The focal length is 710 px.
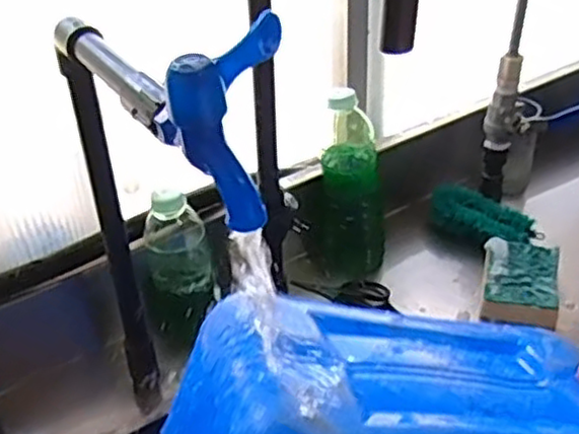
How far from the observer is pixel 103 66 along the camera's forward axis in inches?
17.24

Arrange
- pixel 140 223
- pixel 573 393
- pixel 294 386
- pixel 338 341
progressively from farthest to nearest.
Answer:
pixel 140 223 → pixel 573 393 → pixel 338 341 → pixel 294 386

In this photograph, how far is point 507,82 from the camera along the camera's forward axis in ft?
2.57

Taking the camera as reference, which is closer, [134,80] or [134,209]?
[134,80]

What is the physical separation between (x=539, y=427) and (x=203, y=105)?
0.963ft

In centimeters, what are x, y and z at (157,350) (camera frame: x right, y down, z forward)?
(-13.2, 13.4, 71.3)

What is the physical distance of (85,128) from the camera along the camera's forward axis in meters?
0.52

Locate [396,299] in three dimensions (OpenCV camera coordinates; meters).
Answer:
(0.117, 0.090, 0.781)

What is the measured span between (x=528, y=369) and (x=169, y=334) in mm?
353

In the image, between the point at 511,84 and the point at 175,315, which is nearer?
the point at 175,315

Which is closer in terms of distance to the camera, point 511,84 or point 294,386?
point 294,386

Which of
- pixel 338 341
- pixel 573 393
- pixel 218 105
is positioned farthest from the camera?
pixel 573 393

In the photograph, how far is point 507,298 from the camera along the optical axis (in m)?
0.74

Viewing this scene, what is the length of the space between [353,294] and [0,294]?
0.36 meters

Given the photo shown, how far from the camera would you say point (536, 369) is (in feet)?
1.71

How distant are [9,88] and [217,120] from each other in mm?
444

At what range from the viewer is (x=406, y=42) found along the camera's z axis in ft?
1.27

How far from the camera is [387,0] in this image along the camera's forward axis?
1.261 feet

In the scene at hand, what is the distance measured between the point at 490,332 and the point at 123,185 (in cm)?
39.7

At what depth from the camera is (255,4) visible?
55.7cm

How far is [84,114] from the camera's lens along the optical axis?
0.51m

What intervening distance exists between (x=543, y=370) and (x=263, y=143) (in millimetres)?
298

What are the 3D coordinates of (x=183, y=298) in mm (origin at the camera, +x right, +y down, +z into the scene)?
(-105, 81, 705)
